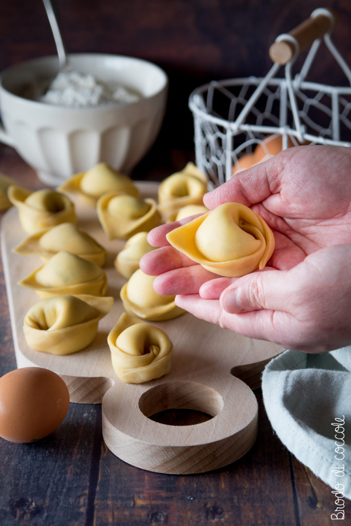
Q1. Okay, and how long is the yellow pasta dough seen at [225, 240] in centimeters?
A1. 5.8 cm

